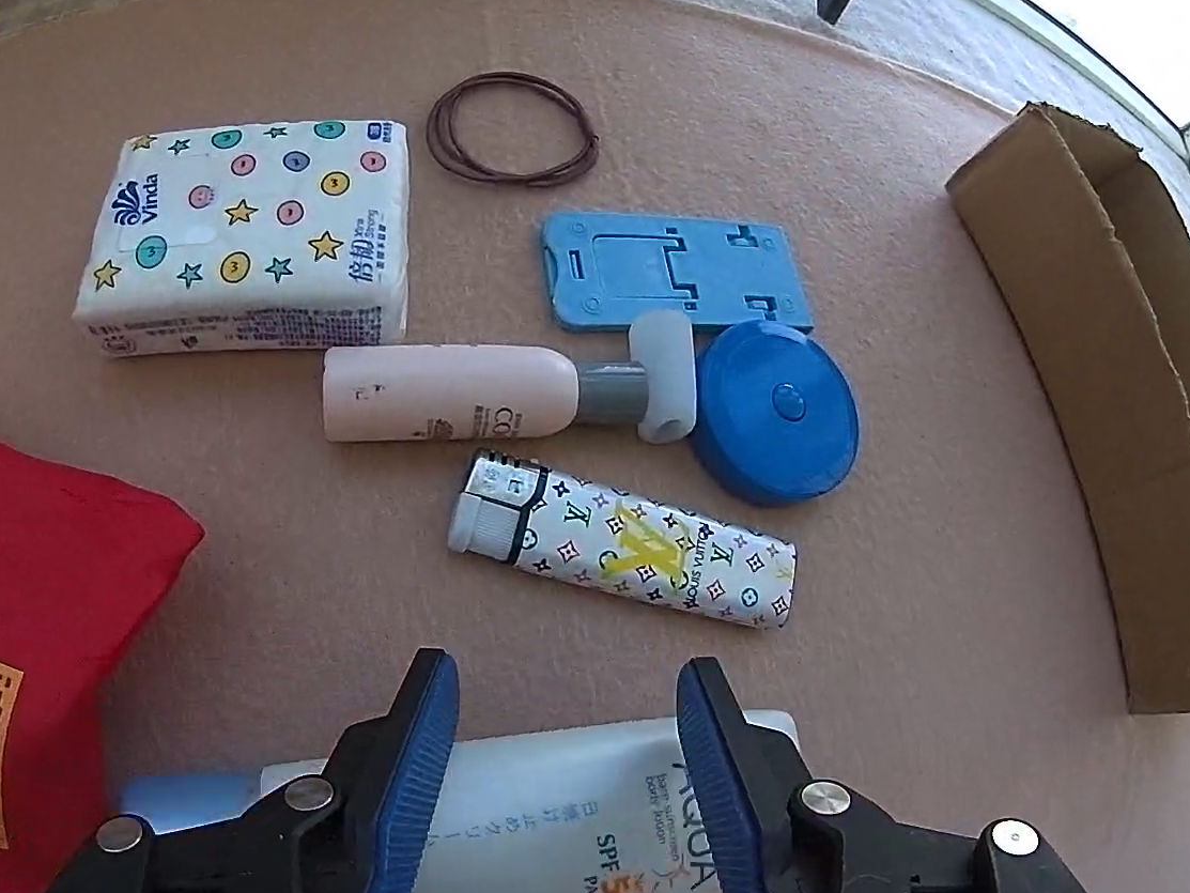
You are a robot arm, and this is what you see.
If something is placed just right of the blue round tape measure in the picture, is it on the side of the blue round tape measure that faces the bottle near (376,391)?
No
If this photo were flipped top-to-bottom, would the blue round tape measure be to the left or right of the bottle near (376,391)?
Right
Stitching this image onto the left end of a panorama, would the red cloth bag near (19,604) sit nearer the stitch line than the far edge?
No
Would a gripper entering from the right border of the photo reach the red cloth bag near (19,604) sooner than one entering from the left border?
No
